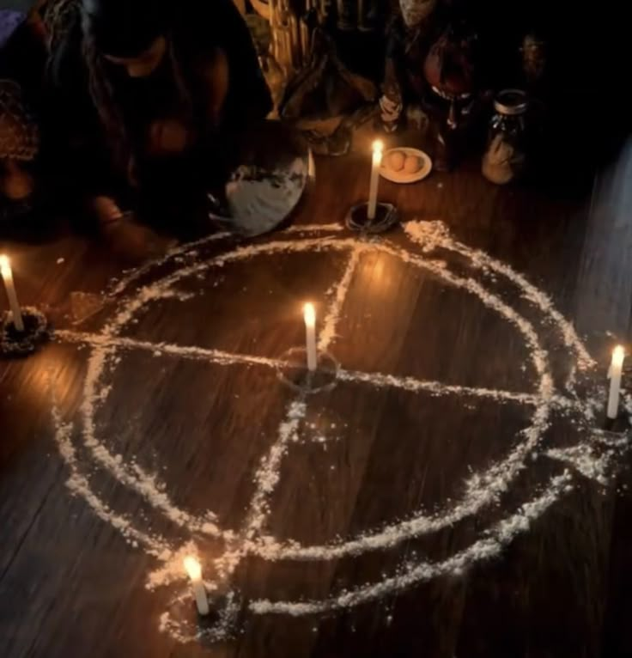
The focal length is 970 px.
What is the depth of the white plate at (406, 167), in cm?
272.7
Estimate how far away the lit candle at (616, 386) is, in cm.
201.4
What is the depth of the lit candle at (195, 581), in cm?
172.4
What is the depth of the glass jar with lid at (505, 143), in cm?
262.5
